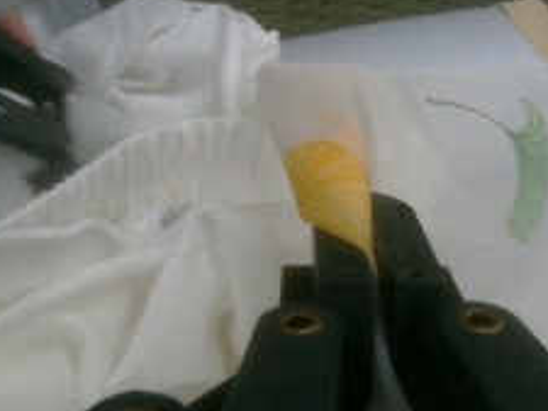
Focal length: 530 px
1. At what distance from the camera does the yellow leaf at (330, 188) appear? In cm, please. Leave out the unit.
10.9
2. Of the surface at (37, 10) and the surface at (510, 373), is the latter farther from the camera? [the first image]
No.
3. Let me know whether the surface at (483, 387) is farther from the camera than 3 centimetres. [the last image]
Yes.
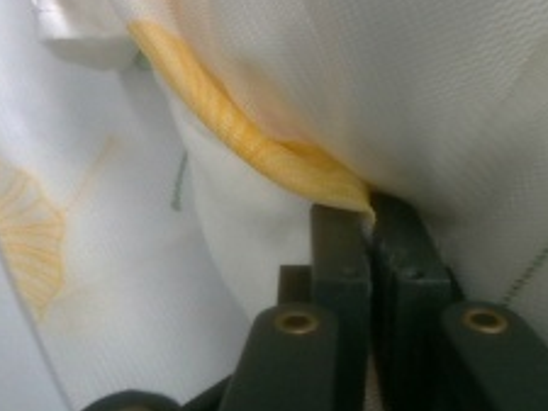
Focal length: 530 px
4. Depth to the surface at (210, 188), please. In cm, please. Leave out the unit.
12.8
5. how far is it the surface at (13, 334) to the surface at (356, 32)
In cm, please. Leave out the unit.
12.0
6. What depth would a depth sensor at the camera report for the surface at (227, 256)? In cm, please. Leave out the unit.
13.2
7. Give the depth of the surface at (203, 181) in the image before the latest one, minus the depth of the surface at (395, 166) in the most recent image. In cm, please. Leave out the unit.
10.2
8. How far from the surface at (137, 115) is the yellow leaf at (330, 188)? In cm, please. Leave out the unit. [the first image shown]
13.0
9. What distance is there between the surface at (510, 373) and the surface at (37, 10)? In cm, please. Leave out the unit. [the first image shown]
35.5
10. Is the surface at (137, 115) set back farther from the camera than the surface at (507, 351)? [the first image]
Yes.
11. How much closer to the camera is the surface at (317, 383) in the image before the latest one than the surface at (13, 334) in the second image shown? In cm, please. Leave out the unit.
8.3
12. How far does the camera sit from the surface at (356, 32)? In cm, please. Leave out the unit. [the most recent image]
7.9
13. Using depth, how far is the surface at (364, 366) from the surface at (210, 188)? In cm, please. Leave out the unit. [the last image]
6.3
